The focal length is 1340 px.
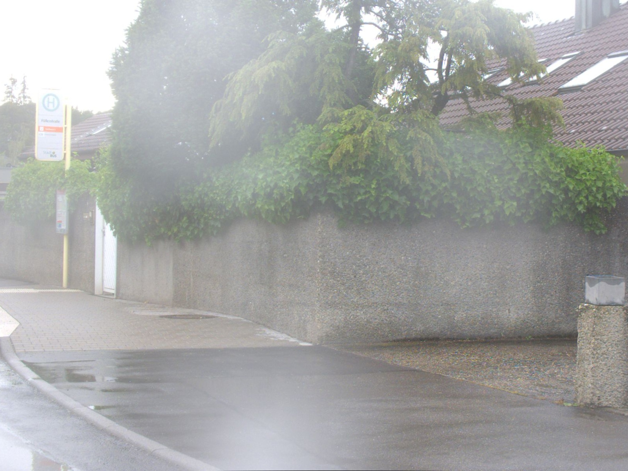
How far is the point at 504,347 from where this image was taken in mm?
15270

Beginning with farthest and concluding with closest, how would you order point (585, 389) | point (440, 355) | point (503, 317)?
point (503, 317)
point (440, 355)
point (585, 389)

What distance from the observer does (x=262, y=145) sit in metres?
17.8

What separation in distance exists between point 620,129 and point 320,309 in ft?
25.7

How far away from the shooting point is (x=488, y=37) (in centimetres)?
1431

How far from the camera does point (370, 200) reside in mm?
14932

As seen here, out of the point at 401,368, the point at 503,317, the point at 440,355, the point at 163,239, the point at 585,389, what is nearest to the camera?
the point at 585,389

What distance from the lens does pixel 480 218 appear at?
1534 cm

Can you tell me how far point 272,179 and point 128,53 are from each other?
427 centimetres

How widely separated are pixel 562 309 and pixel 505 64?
314cm

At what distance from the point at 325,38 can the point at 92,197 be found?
9.38 m

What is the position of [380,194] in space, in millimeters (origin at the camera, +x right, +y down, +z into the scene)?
(741, -454, 14965)

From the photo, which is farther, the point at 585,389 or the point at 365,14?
the point at 365,14

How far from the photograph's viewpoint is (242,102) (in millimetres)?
16292

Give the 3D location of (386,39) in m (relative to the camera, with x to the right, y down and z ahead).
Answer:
(0.91, -2.45, 16.91)

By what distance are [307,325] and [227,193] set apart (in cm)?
254

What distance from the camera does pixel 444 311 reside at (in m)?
15.6

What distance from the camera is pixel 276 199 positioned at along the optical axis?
15.8 m

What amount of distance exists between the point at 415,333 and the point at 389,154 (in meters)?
2.12

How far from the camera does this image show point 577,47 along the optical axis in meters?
30.5

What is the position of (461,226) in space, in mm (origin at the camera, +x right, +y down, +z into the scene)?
(1717, -101, 15627)

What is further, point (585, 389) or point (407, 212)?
point (407, 212)

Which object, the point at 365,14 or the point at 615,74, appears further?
the point at 615,74
